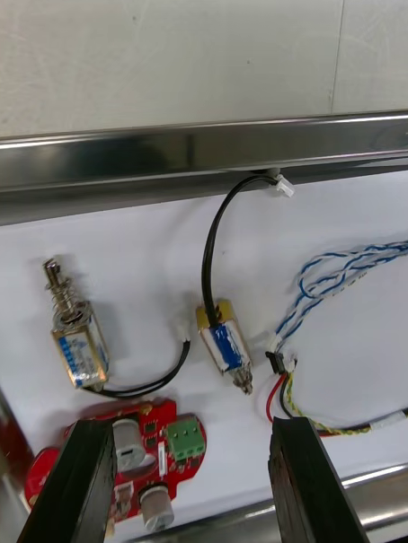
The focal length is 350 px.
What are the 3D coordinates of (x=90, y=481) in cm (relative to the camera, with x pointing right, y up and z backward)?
(-2.8, -5.2, -8.7)

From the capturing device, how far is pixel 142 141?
0.090 meters

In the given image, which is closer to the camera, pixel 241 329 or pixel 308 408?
pixel 241 329

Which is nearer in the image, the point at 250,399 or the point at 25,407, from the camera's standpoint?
the point at 25,407

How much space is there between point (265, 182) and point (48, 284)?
86mm

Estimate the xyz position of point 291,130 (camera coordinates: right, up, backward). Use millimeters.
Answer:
(24, 39, -97)

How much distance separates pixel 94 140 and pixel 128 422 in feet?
0.401

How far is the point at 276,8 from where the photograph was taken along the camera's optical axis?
4.23 inches

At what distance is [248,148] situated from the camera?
0.097 metres

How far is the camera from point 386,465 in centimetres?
25.7

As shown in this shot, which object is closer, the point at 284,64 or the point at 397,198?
the point at 284,64

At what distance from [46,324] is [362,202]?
13.7 cm

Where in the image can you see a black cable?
(208, 244)

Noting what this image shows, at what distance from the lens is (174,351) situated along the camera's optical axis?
0.159m

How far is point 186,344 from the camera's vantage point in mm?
156

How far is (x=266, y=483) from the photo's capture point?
0.752 feet

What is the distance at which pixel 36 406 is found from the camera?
154 mm

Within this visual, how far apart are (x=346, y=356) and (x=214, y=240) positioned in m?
0.108
